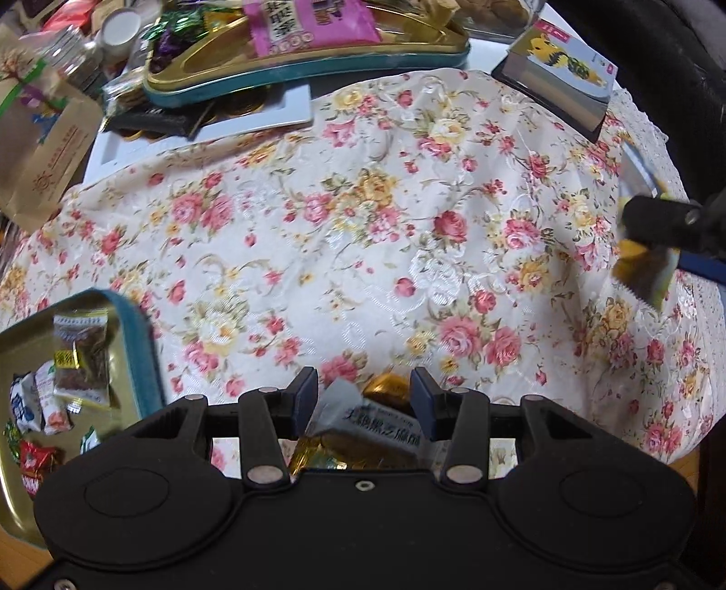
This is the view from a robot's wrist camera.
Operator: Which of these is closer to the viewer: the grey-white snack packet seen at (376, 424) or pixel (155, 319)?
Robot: The grey-white snack packet seen at (376, 424) is in front.
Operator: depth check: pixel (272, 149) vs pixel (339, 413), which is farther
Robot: Probably pixel (272, 149).
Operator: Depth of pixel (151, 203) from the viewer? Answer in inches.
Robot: The camera is 9.4 in from pixel (151, 203).
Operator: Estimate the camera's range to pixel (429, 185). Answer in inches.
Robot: It's 9.3 in away.
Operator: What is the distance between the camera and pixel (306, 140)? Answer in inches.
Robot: Somewhere near 9.6 in.
